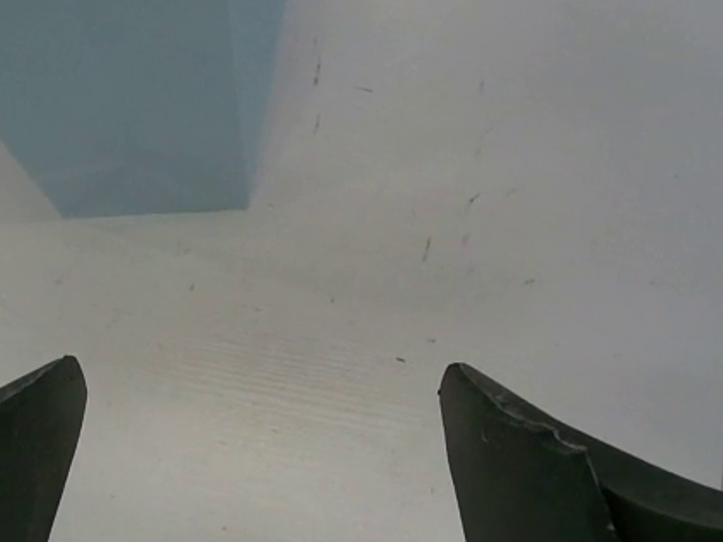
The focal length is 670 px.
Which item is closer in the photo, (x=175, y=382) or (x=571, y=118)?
(x=175, y=382)

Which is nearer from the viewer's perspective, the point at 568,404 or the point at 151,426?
the point at 151,426

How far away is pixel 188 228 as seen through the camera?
392 mm

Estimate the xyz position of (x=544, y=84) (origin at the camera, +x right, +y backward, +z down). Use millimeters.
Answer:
(117, -452, -120)

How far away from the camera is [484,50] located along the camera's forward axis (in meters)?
0.45

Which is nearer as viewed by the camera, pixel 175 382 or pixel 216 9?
pixel 216 9

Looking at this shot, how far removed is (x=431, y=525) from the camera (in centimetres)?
36.3

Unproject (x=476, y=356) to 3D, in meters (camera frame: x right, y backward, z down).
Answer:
(0.065, -0.394, 0.050)

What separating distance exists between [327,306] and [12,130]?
0.19 m

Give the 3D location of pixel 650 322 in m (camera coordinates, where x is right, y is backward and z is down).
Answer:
(0.170, -0.414, 0.031)

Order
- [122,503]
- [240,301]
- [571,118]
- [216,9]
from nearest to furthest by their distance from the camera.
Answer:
[216,9]
[122,503]
[240,301]
[571,118]

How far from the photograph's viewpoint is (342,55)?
43.9 cm

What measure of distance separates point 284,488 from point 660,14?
0.40 metres

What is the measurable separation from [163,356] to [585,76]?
32.3 centimetres

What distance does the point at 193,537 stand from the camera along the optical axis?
1.129 feet

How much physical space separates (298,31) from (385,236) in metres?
0.15

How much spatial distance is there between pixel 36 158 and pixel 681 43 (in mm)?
415

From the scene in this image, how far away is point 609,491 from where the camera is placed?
0.08 m

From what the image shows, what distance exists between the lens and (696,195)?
443 millimetres

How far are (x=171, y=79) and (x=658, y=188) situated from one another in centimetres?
31.3

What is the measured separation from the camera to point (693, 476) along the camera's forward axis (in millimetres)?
391

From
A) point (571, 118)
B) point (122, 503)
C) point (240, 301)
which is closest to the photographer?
point (122, 503)

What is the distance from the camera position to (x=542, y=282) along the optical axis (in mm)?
412
